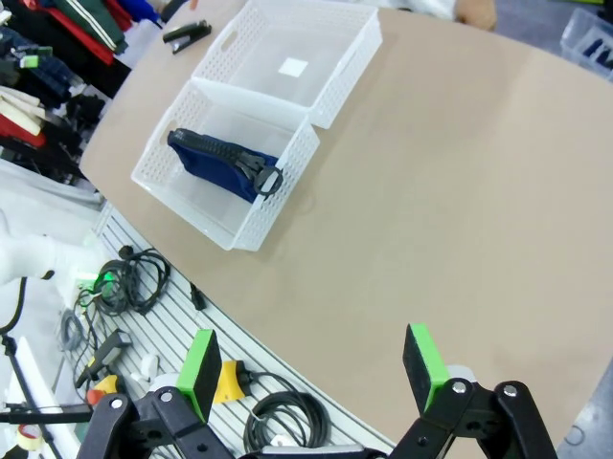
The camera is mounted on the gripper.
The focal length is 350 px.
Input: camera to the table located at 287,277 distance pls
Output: approx. 48.4 centimeters
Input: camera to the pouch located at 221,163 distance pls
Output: approx. 49.3 centimeters
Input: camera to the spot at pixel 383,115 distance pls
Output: approx. 48.1 centimeters
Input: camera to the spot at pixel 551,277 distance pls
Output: approx. 34.2 centimeters
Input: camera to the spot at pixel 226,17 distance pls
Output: approx. 71.2 centimeters
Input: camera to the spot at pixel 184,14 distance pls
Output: approx. 80.6 centimeters
